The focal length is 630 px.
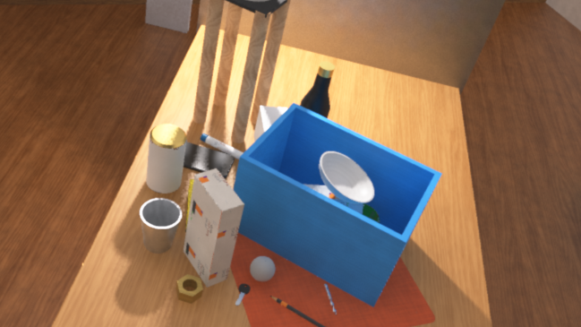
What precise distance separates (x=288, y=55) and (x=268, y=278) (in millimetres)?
745

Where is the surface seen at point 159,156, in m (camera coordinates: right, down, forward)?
(-0.232, -0.013, 1.112)

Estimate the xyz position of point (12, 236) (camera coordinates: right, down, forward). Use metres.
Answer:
(-0.965, 0.255, 2.154)

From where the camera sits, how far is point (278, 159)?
1.240 m

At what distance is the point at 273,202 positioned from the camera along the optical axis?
106.2 cm

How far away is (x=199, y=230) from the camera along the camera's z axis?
100.8cm

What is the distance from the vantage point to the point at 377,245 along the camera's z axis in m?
1.005

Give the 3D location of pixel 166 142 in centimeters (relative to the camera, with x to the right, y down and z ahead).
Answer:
(-21.9, -3.6, 110.1)

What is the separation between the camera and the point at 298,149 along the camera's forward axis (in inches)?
48.35

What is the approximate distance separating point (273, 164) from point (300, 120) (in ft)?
0.334

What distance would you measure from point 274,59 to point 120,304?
57.7 cm

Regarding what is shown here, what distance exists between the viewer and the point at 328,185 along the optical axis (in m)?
1.060

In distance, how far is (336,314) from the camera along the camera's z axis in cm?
105.2

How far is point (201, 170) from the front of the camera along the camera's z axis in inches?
48.65

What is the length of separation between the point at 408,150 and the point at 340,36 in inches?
14.95

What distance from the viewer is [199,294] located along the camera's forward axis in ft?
3.321
